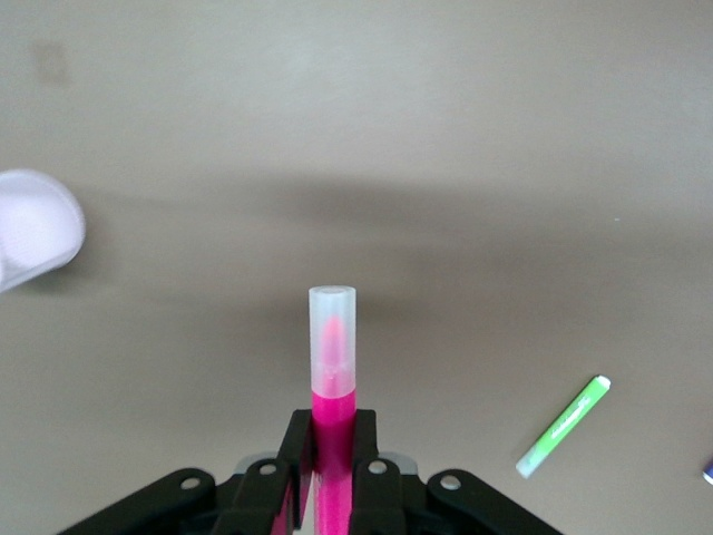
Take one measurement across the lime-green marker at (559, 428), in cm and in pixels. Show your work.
Real size ≈ 13.3 cm
Endpoints: (519, 472), (606, 377)
Size in pixels = √((606 - 519)² + (472 - 377)²) = 129 px
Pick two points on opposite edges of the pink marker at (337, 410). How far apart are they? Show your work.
Real size ≈ 1.4 cm
Endpoints: (312, 410), (354, 410)
Size in pixels = 354 - 312 = 42 px
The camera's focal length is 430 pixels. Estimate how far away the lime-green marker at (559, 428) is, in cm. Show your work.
Distance from the camera = focal length × real size / size in pixels = 430 × 13.3 / 129 = 44.3 cm
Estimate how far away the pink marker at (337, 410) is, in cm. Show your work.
Distance from the camera = focal length × real size / size in pixels = 430 × 1.4 / 42 = 14.3 cm
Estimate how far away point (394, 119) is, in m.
0.337
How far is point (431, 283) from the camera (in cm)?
38.3
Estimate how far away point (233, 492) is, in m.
0.116
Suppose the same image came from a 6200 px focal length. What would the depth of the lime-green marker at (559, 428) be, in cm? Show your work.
Distance from the camera = focal length × real size / size in pixels = 6200 × 13.3 / 129 = 639.2 cm
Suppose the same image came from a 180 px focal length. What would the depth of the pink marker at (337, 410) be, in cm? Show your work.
Distance from the camera = focal length × real size / size in pixels = 180 × 1.4 / 42 = 6.0 cm
